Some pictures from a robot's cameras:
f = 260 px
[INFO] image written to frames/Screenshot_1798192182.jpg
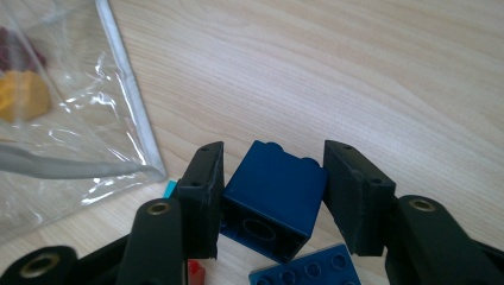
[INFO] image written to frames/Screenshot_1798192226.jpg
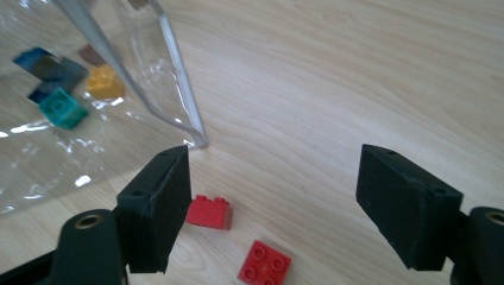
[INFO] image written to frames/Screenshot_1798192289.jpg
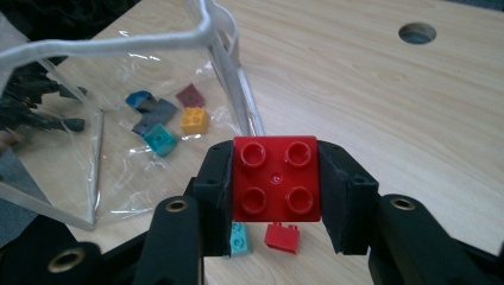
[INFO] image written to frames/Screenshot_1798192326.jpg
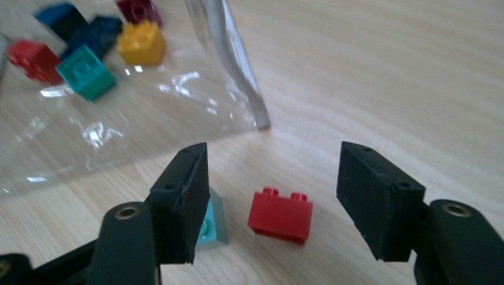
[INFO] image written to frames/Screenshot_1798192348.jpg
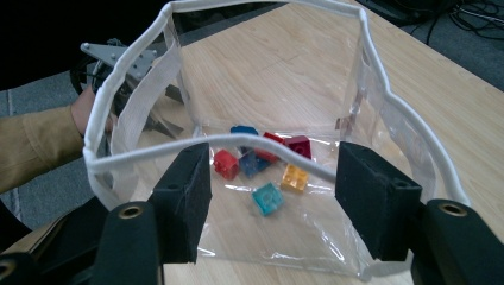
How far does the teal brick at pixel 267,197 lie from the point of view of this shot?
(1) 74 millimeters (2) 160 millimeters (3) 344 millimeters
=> (3)
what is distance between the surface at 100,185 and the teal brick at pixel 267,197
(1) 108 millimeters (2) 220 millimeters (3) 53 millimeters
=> (2)
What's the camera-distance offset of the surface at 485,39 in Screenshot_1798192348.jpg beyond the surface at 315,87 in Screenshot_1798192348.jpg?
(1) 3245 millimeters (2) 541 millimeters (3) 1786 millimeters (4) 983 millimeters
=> (4)
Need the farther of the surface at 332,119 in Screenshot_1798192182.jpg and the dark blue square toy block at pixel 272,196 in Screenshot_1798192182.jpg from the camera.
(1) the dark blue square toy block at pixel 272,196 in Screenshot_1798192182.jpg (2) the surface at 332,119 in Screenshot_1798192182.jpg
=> (2)
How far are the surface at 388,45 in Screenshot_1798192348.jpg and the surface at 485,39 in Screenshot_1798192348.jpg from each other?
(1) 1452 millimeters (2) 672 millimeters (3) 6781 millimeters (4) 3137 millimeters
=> (1)
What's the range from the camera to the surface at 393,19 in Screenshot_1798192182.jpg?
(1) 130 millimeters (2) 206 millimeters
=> (2)
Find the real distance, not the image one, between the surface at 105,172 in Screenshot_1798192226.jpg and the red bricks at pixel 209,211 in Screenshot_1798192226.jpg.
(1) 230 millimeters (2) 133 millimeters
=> (2)
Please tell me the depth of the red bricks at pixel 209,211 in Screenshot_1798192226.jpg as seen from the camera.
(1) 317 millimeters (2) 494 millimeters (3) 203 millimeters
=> (3)
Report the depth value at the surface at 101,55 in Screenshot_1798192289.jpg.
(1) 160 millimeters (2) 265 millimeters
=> (1)
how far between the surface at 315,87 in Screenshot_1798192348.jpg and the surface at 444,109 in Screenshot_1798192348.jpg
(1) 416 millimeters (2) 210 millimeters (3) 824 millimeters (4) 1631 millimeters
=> (2)
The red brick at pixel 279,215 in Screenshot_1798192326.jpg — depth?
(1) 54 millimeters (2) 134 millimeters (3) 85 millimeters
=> (2)
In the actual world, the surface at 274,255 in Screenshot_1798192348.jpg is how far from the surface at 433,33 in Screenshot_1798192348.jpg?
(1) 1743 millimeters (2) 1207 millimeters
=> (1)
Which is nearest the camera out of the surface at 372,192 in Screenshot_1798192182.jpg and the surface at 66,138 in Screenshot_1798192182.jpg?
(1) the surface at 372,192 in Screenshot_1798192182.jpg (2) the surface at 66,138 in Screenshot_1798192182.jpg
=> (1)
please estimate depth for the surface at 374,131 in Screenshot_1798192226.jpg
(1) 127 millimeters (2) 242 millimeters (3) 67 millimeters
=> (2)
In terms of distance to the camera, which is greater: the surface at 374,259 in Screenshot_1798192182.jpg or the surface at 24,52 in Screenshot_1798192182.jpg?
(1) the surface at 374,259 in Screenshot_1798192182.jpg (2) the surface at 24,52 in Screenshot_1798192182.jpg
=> (2)
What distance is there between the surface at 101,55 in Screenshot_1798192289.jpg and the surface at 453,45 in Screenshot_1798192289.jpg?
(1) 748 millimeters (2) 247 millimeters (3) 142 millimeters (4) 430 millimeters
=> (4)
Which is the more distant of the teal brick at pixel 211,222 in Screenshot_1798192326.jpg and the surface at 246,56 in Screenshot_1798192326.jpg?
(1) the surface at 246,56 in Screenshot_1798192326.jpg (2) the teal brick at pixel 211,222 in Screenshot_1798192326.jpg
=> (1)
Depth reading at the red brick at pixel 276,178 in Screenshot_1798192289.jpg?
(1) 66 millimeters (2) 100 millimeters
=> (2)
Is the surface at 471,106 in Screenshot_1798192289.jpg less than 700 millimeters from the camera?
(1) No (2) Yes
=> (2)
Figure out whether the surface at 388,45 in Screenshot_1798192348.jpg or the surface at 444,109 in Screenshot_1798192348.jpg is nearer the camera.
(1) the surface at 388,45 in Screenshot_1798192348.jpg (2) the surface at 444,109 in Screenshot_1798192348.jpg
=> (2)
